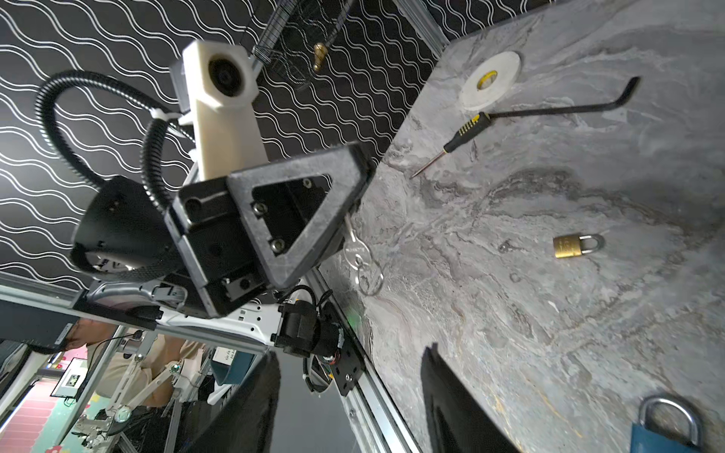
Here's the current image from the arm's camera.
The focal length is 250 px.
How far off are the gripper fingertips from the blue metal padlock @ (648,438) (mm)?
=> The blue metal padlock @ (648,438) is located 284 mm from the end effector's fingertips.
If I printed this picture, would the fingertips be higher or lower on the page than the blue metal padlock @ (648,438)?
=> In the picture, the fingertips appear higher than the blue metal padlock @ (648,438).
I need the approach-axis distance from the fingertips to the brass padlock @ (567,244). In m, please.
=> The remaining forward travel before the fingers are even with the brass padlock @ (567,244) is 0.189 m.
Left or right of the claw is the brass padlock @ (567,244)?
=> To bring the tool in line with the brass padlock @ (567,244), nudge it right.
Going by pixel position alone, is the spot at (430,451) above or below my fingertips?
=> The spot at (430,451) appears below the fingertips in the shot.
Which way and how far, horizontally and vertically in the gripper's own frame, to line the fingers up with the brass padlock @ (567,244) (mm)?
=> In the end effector's frame, pointing the fingers straight at the brass padlock @ (567,244) calls for a shift of 259 mm right and 70 mm down.
